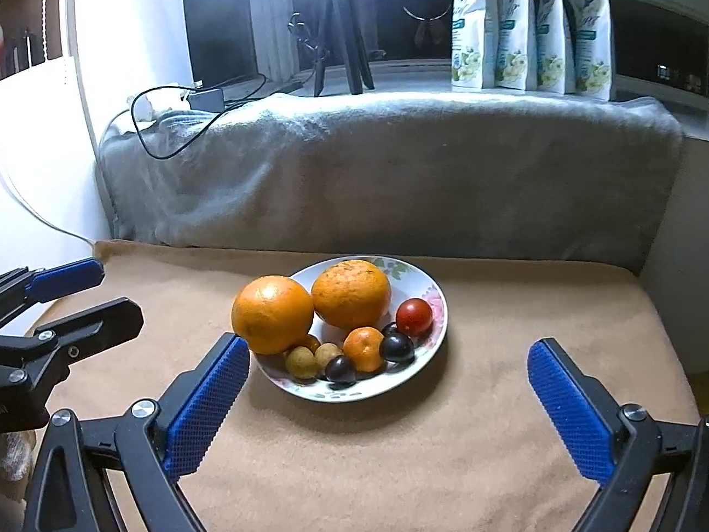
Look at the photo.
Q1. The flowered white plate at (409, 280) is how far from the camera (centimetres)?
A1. Approx. 33.3 centimetres

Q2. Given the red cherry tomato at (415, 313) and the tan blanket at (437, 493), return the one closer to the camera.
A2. The tan blanket

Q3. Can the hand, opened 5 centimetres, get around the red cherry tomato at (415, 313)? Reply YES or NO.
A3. YES

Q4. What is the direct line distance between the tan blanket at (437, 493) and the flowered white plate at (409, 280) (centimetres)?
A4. Approx. 20.3 centimetres

